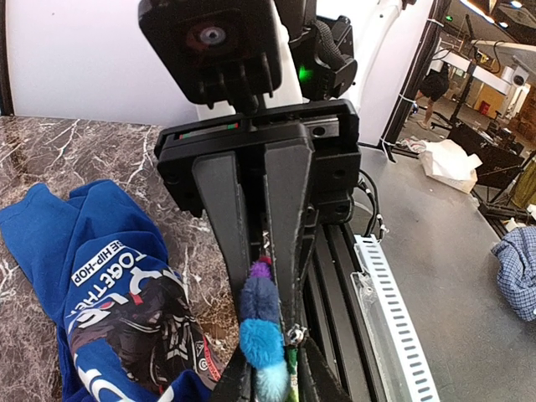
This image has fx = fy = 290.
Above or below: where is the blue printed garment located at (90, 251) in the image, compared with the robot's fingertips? above
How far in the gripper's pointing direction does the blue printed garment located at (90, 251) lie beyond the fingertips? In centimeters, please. 12.3 centimetres
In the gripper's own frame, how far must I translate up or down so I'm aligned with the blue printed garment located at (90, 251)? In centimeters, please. down 4.8 centimetres
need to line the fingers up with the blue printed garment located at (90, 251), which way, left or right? left
